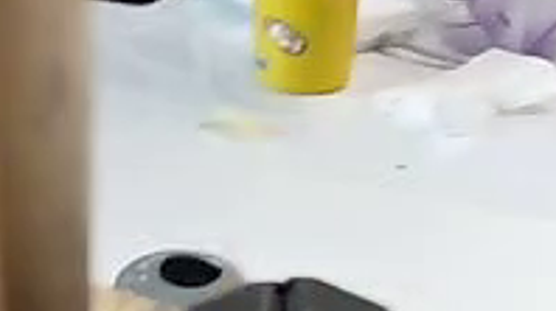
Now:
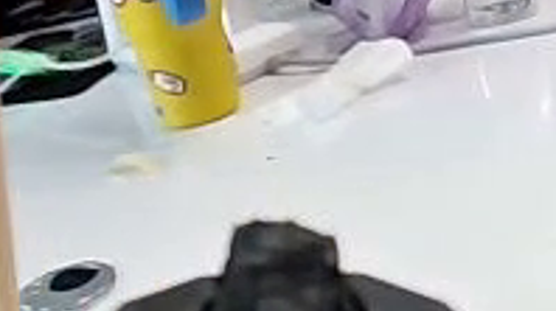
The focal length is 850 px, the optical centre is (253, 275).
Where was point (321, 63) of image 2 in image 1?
[437, 56]
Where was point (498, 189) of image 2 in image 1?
out of view
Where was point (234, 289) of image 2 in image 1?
on the gripper
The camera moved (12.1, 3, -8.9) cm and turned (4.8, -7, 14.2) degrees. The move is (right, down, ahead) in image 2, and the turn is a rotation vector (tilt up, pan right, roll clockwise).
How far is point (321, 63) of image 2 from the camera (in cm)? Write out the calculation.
Match in image 1: (437, 56)
Lens distortion: small
Without the rotation = (437, 56) rotated by (-4.8, 7, -14.2) degrees = (491, 73)
Shift in x = 491 − 321 = 170 px
Pixels from centre = 491 − 253 = 238 px
Depth = (focal length × move right − pixels from centre × move ahead) / shift = (850 × 12.1 − 238 × (-8.9)) / 170 = (10285 − (-2118.2)) / 170 = 12403.2 / 170 = 73.0 cm
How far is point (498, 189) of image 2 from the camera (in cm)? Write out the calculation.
Match in image 1: out of view, so can't triangulate
Estimated depth ≈ 45.1 cm
